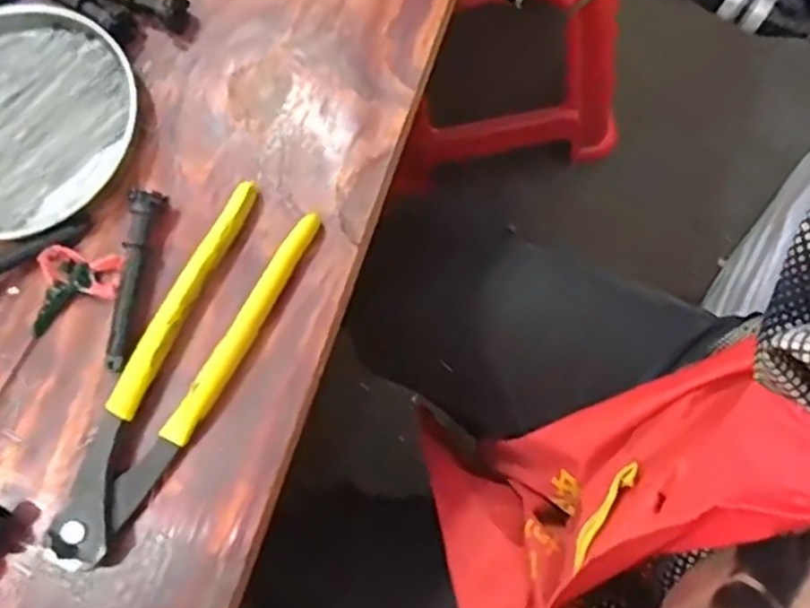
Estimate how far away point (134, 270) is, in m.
0.366
